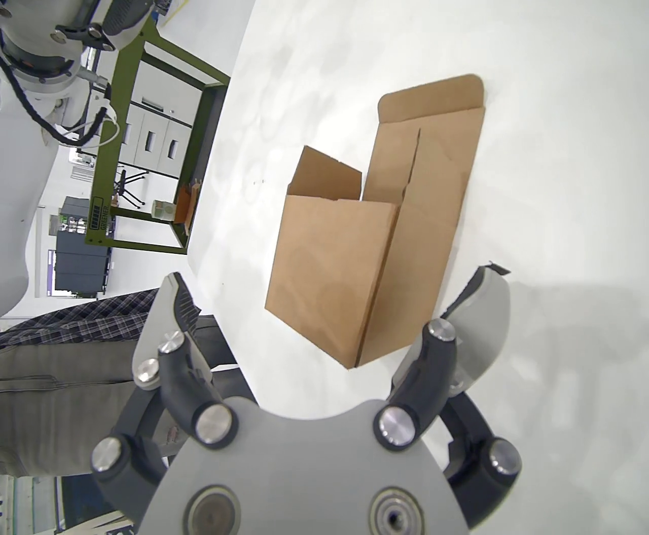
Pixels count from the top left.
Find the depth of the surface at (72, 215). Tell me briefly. Close to 3.591 meters.
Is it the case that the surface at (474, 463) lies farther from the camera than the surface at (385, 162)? No
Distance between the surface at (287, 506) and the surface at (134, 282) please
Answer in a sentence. They're about 4.238 meters apart.
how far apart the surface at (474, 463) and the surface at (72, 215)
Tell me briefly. Roughly 5.316 meters in a straight line.
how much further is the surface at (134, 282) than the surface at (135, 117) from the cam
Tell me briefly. Around 2.089 meters deeper.
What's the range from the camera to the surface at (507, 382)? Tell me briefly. Roughly 0.135 meters from the viewpoint.
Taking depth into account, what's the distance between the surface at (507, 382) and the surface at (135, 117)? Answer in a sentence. It's about 1.779 meters.
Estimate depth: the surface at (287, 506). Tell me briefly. Roughly 0.045 meters.
